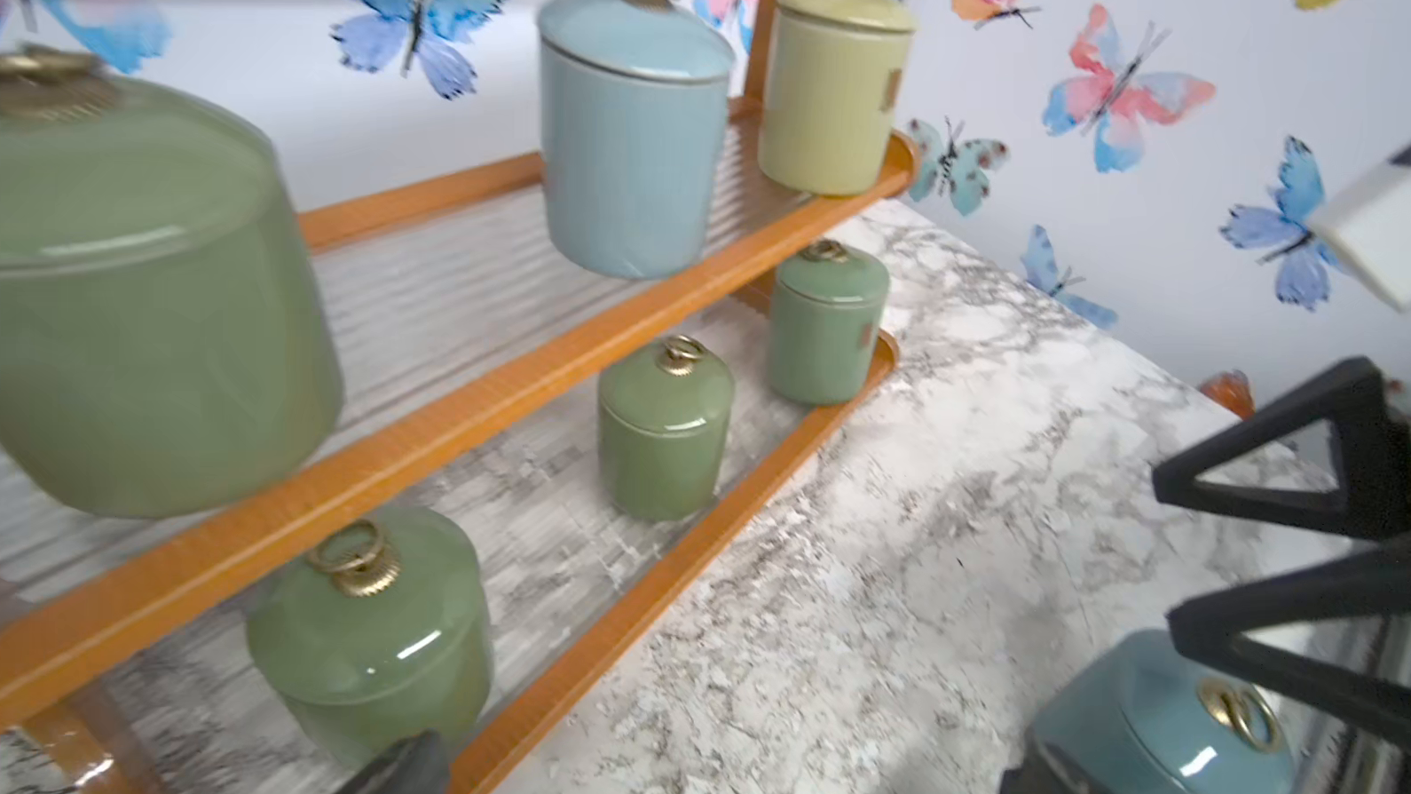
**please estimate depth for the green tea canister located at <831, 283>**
39.1 cm

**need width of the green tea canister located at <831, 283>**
7.4 cm

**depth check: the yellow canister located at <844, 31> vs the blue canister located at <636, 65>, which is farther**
The yellow canister

